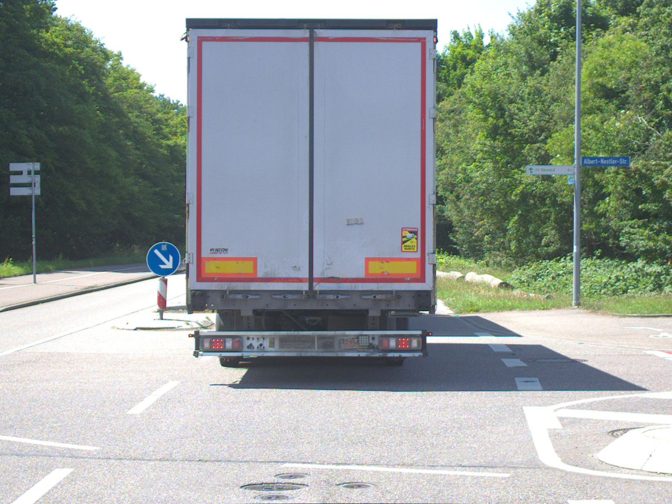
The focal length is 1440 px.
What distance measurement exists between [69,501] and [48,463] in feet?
5.18

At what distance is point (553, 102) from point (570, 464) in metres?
43.2

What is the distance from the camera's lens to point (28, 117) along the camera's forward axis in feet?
222

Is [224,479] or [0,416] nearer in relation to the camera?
[224,479]

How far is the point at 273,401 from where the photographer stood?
13727mm

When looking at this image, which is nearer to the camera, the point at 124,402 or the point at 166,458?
the point at 166,458

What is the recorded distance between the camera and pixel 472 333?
2415cm

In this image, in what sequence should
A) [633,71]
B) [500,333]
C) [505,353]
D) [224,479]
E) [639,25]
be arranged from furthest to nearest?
[639,25] → [633,71] → [500,333] → [505,353] → [224,479]

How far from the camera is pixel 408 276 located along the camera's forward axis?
1416 cm

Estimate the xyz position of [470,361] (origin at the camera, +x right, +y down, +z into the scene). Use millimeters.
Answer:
(1718, 1401, 18452)

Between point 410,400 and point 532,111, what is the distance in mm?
40540

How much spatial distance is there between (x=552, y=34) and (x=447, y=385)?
4122cm

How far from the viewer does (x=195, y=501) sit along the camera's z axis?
827 cm

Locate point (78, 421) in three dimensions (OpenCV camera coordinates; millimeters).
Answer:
(-2152, 1413, 12052)

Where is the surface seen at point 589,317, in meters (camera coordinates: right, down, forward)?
(4.85, 1.24, 27.48)

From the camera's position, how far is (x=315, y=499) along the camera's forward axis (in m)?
8.36

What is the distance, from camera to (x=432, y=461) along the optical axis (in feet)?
32.1

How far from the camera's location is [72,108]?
74310mm

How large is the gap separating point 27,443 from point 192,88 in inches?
181

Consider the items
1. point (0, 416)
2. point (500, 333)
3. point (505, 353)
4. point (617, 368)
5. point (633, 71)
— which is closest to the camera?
point (0, 416)

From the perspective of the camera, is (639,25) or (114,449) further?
(639,25)

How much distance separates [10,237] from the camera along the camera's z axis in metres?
71.0

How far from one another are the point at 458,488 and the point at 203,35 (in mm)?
6745
